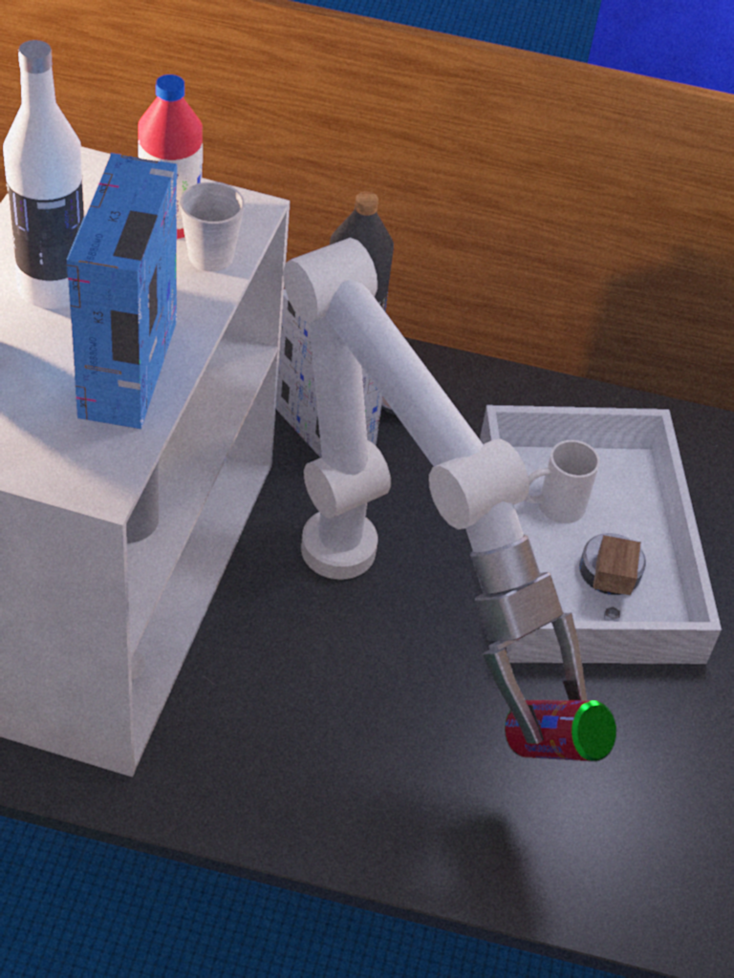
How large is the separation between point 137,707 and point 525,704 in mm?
490

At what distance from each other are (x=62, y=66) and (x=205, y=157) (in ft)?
0.839

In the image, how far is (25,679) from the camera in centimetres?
182.4

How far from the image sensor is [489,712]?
202.1 cm

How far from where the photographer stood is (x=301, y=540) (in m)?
2.173

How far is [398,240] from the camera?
101.76 inches

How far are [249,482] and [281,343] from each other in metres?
0.196

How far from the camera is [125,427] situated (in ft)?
5.396

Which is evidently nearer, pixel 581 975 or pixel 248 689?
pixel 248 689

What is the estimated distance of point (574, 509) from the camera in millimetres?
2209

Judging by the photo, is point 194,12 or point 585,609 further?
point 194,12

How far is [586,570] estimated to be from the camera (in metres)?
2.148

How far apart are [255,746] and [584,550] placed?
521 mm

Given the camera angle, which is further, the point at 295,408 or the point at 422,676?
the point at 295,408

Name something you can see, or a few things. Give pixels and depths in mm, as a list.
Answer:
- can (566, 731): 1768 mm
- mug (567, 481): 2166 mm

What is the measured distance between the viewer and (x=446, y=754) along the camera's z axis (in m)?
1.976

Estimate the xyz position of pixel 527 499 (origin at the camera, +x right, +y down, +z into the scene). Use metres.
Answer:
(0.218, 0.015, 2.208)

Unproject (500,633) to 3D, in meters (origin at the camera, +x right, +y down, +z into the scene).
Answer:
(0.147, 0.159, 1.785)
